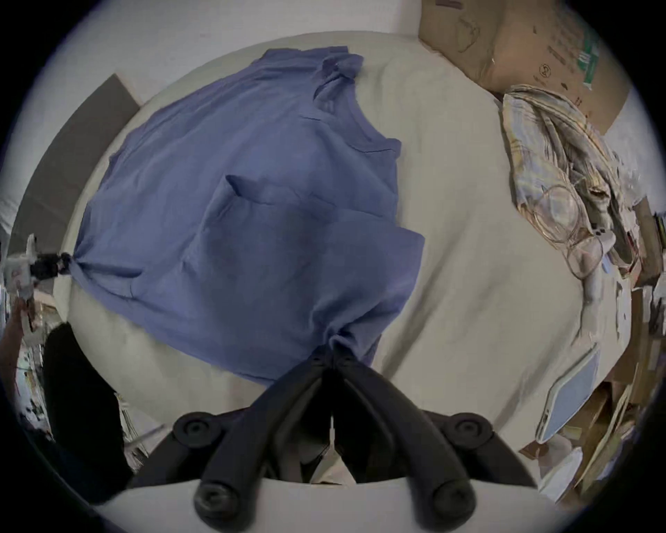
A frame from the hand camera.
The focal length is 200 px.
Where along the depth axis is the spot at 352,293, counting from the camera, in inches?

4.5 in.

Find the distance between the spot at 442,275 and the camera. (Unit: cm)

12.2 cm.

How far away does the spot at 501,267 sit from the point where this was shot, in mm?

120 mm.

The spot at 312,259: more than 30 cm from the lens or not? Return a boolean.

False

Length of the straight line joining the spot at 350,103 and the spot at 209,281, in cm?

23.3 cm.

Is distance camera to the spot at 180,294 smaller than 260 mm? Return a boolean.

True

